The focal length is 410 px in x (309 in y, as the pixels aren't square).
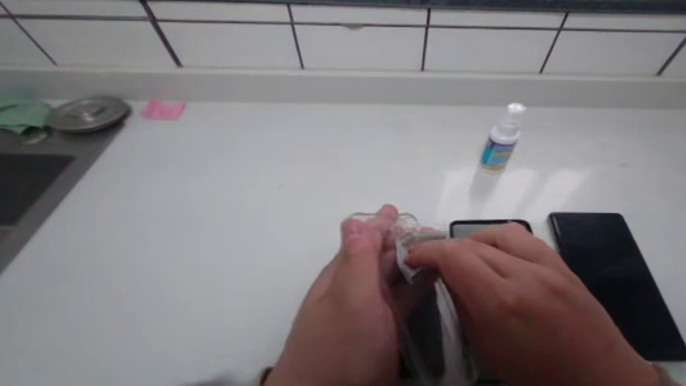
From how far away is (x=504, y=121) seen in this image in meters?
0.371

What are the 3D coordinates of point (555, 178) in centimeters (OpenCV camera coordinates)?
(23.8, -2.2, 43.4)

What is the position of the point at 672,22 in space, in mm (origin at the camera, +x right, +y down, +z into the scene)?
(364, -249, 381)

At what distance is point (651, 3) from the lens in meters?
0.361

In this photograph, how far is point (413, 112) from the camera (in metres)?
0.473

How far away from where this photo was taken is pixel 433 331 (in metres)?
0.313

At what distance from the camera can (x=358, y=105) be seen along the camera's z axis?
1.604ft

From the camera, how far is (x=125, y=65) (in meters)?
0.532

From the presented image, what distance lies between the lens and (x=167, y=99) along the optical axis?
543 mm

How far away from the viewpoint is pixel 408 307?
1.014 feet

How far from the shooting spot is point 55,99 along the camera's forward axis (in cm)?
55.6

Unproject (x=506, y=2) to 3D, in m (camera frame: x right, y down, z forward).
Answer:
(0.170, -0.264, 0.380)
